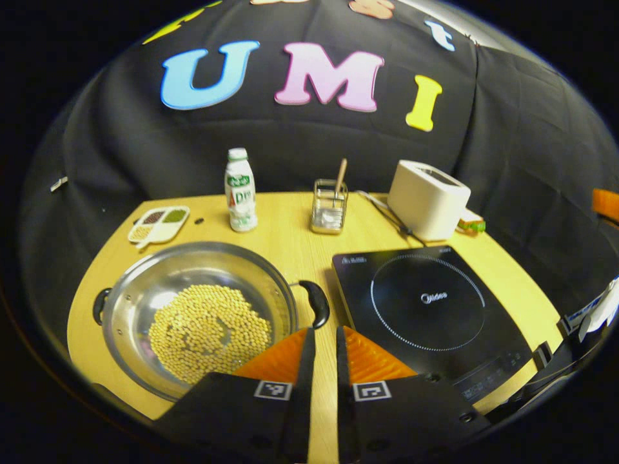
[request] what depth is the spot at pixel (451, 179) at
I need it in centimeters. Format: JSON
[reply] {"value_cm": 43.3}
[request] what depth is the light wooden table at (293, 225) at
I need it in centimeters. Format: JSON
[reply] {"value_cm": 49.8}
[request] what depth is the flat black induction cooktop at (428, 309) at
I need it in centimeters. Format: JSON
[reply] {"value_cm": 23.1}
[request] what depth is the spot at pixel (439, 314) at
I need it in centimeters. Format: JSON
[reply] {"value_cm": 22.2}
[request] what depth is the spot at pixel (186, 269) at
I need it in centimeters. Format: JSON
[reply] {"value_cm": 29.3}
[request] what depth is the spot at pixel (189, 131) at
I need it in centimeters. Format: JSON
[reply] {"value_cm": 51.4}
